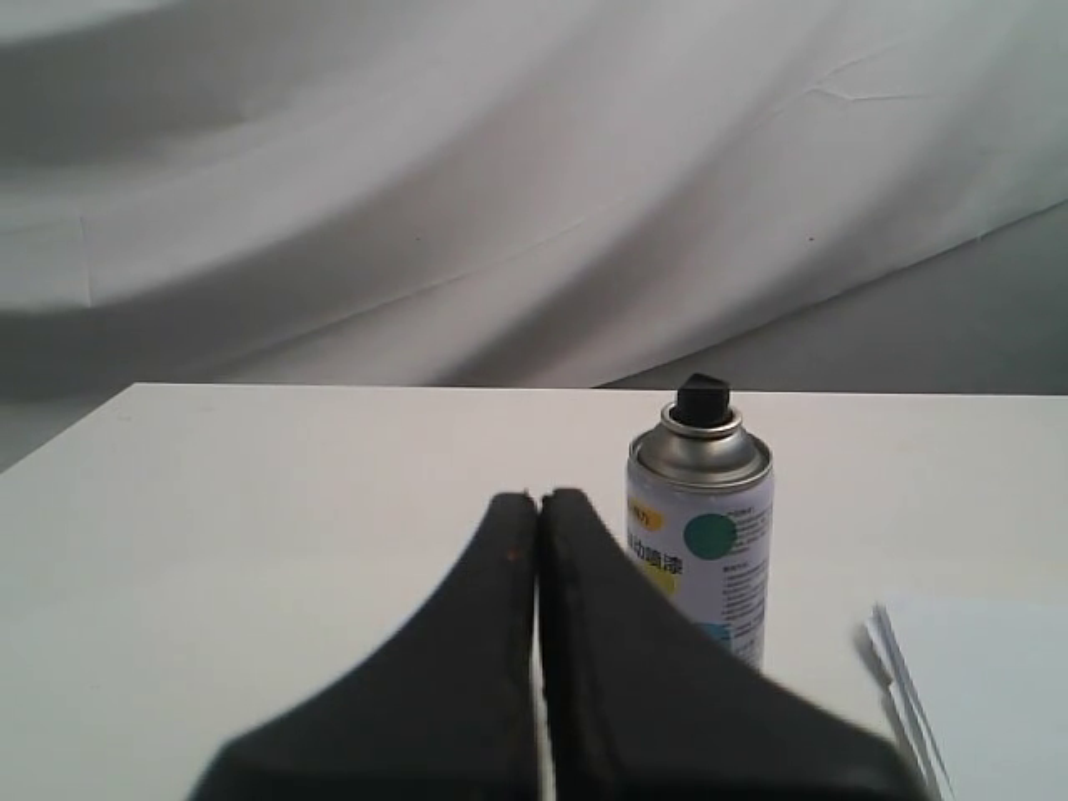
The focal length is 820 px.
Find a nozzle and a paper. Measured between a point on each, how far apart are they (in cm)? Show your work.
Nozzle: at (701, 399), depth ~ 30.9 cm
Paper: at (985, 703), depth ~ 37.0 cm
Offset across the image ~ 19.6 cm
Depth offset = 37.0 - 30.9 = 6.1 cm
Straight-line distance = sqrt(offset across the image**2 + depth offset**2) = sqrt(19.6**2 + 6.1**2) = 20.5 cm
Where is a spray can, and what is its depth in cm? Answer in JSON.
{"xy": [701, 534], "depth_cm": 29.3}
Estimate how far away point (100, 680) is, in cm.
41.2
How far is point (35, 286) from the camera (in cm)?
97.2
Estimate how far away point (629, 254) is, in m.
0.91
